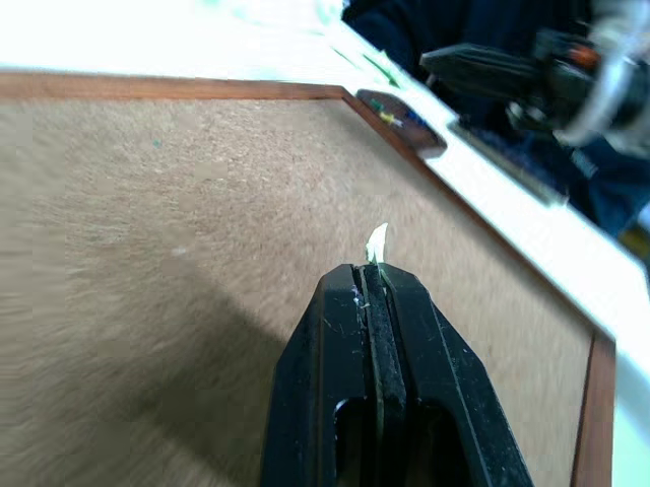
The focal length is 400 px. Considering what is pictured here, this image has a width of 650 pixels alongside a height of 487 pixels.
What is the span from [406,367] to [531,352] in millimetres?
203

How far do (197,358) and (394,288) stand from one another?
0.077 meters

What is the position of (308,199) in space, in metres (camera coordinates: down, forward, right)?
(-0.025, 0.219, -0.009)

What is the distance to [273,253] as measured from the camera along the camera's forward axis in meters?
0.176

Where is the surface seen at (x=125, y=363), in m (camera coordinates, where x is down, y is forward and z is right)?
(0.034, 0.113, -0.057)

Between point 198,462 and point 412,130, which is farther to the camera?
point 412,130

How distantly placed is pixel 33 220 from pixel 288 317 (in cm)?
9.3

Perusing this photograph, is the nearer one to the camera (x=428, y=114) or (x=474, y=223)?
(x=474, y=223)

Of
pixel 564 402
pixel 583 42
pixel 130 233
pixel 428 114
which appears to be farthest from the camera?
pixel 428 114

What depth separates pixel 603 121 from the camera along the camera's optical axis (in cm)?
25.1

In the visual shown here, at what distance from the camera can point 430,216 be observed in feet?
0.936

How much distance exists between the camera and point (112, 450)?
97 mm

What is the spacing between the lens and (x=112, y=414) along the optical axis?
0.336 feet

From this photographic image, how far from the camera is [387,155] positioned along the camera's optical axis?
0.328 m

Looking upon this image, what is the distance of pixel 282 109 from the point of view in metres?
0.286

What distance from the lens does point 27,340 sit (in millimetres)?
104

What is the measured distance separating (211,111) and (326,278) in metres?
0.188

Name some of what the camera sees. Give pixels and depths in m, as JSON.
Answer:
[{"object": "tray", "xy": [404, 112], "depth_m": 0.421}]
